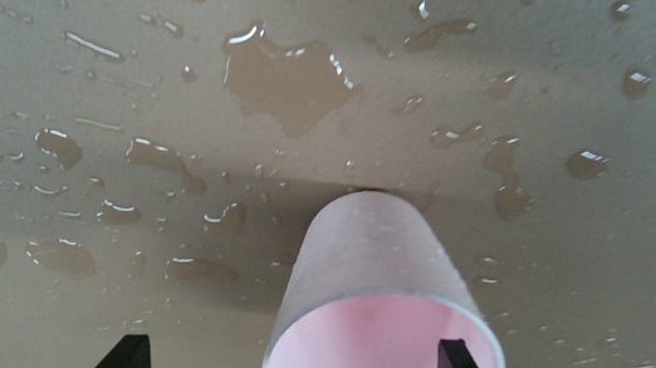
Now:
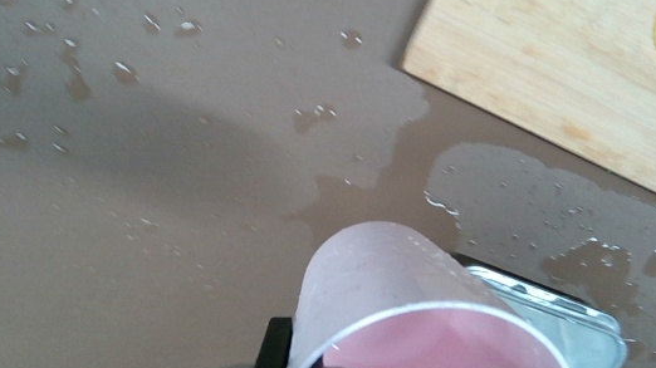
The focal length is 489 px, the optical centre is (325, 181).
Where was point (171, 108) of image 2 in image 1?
[653, 195]
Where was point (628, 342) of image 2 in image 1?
out of view
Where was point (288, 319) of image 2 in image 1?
on the gripper
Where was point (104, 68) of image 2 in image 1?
[553, 164]
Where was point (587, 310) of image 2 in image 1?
out of view
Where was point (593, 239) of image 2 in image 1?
out of view
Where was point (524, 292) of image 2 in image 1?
out of view
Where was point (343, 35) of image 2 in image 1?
out of view
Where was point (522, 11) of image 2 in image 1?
out of view
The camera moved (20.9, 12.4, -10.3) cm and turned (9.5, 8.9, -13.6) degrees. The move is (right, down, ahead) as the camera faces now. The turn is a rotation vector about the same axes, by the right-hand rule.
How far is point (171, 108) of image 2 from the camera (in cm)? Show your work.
Same point in image 1: (653, 195)
Lens distortion: small
With the camera's turn undone = (653, 195) rotated by (-9.5, -8.9, 13.6) degrees = (540, 337)
Parallax in x = 540 - 171 = 369 px
Pixels from centre = 540 - 325 = 215 px
Depth = (focal length * move right - pixels from centre * move ahead) / parallax = (489 * 20.9 - 215 * (-10.3)) / 369 = (10220.1 - (-2214.5)) / 369 = 12434.6 / 369 = 33.7 cm
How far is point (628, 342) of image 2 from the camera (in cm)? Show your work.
Same point in image 1: out of view, so can't triangulate
Estimated depth: about 40.0 cm
